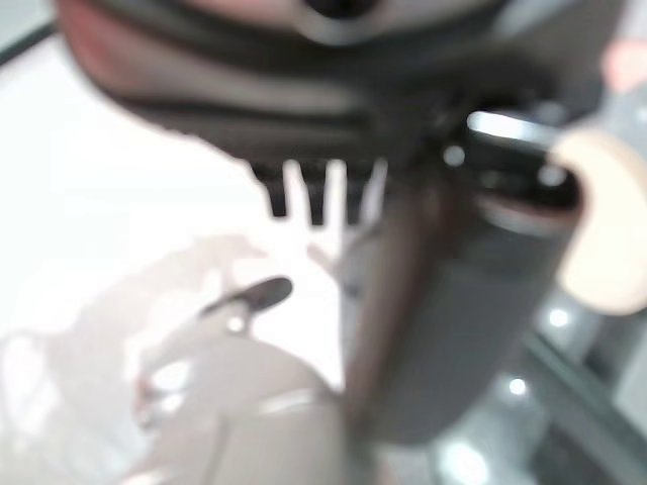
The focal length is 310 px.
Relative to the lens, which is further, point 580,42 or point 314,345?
point 314,345

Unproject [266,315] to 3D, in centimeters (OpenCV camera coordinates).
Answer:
(-13.7, 11.7, 58.5)

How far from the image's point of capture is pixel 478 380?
7.6 centimetres

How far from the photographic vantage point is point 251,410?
124mm

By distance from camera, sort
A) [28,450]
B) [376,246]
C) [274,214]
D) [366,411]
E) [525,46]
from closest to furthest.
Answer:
1. [525,46]
2. [376,246]
3. [366,411]
4. [274,214]
5. [28,450]

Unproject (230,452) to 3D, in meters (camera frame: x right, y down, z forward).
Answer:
(-0.037, 0.069, 0.106)

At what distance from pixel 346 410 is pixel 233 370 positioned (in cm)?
6.9

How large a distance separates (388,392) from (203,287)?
553mm

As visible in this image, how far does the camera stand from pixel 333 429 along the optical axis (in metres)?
0.111

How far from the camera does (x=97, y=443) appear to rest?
51.4cm

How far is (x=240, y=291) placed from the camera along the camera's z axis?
1.861ft

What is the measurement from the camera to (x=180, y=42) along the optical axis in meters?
0.042

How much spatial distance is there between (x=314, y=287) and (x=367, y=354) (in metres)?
0.521

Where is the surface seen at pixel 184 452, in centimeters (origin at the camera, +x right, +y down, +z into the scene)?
(-5.5, 7.0, 10.9)

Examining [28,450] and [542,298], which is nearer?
[542,298]

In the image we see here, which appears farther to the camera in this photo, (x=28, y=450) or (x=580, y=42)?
(x=28, y=450)

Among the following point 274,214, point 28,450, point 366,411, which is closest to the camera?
point 366,411

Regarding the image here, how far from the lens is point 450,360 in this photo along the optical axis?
7.3cm

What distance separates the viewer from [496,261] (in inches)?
2.14

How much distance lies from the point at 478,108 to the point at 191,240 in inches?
23.80

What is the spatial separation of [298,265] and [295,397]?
0.482 m

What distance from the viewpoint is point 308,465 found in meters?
0.101
